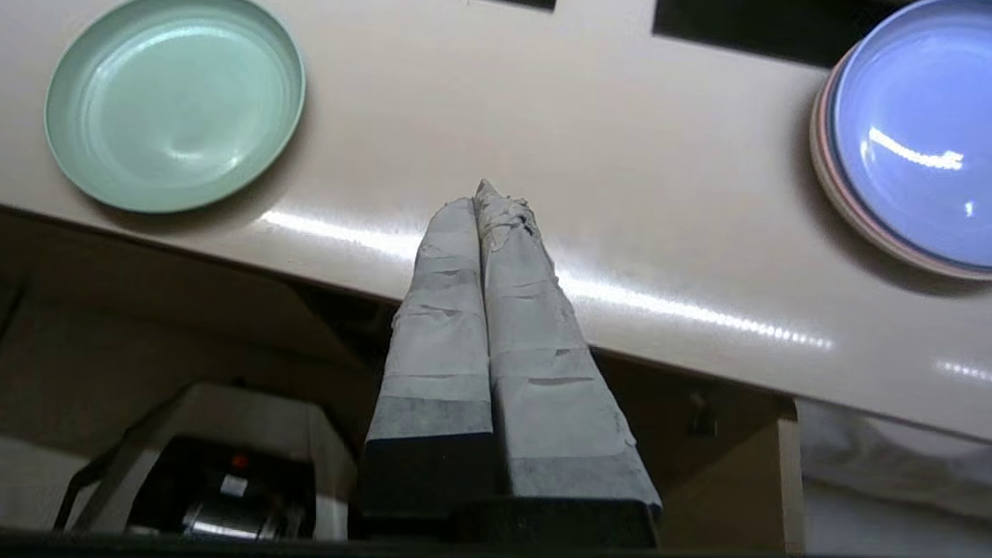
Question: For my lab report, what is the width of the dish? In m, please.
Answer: 0.192

